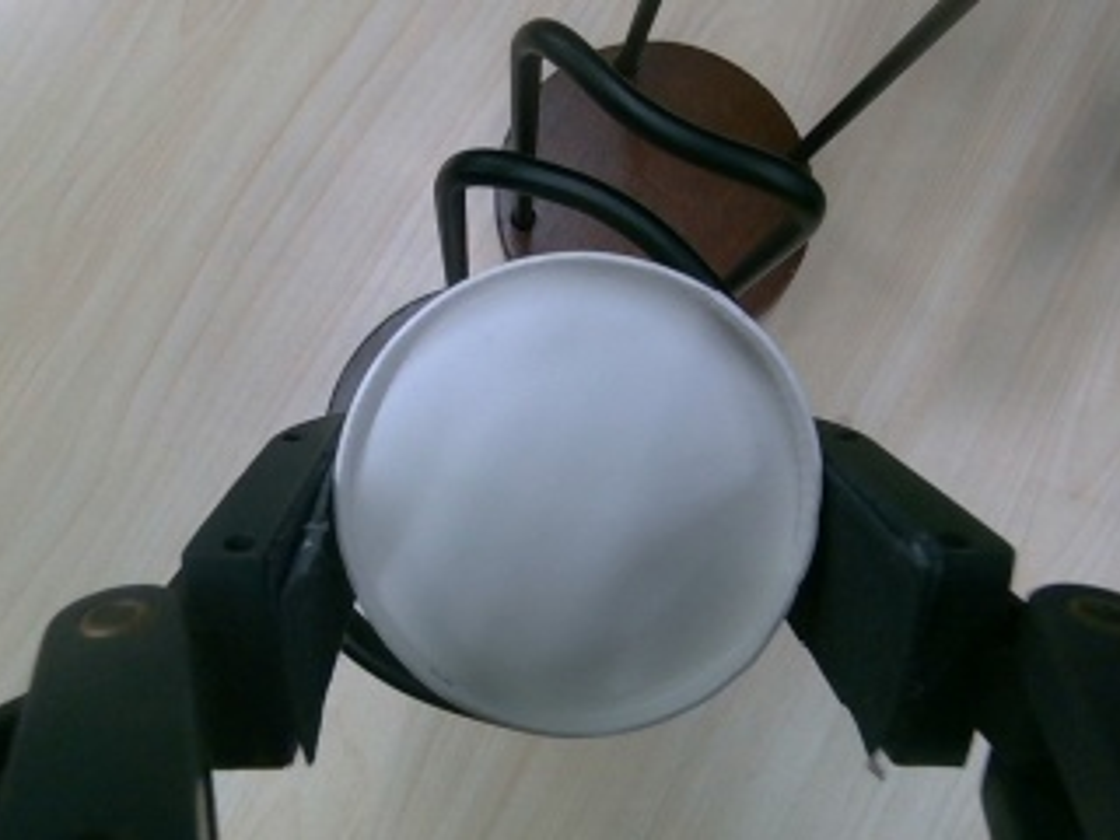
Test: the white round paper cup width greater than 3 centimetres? yes
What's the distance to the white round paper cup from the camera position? Its depth is about 8.6 centimetres.
